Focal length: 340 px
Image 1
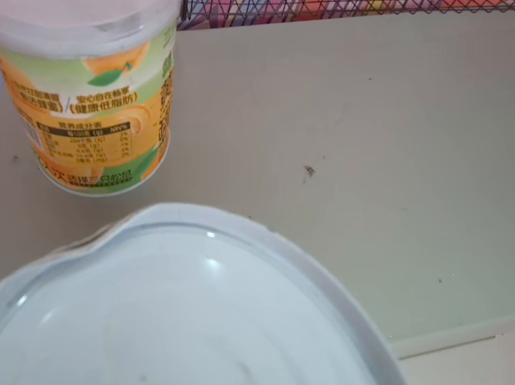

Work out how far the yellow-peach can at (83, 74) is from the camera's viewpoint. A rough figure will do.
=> 101 millimeters
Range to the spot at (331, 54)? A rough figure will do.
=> 259 millimeters
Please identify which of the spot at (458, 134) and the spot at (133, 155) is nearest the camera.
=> the spot at (133, 155)
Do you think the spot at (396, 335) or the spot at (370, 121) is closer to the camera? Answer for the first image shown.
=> the spot at (396, 335)
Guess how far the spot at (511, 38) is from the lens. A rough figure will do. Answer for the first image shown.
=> 311 millimeters
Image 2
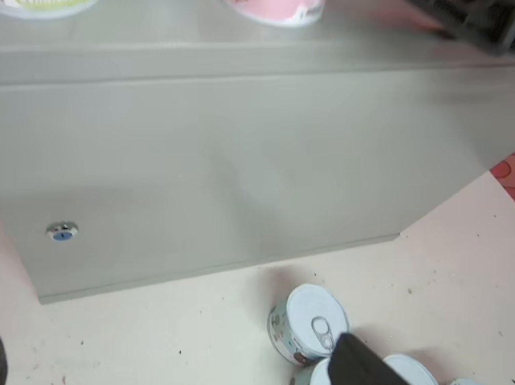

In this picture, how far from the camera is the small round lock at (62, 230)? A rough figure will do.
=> 263 millimeters
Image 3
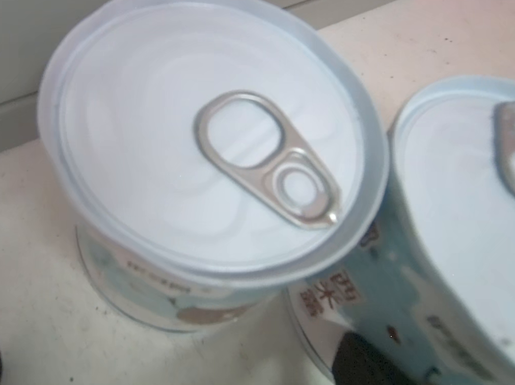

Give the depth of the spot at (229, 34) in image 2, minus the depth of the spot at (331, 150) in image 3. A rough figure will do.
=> 96 millimeters
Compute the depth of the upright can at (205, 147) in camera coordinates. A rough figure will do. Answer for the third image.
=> 73 millimeters
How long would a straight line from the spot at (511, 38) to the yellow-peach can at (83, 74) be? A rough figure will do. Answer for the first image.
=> 330 millimeters
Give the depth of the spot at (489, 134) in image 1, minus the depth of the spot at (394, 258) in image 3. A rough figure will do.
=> 160 millimeters
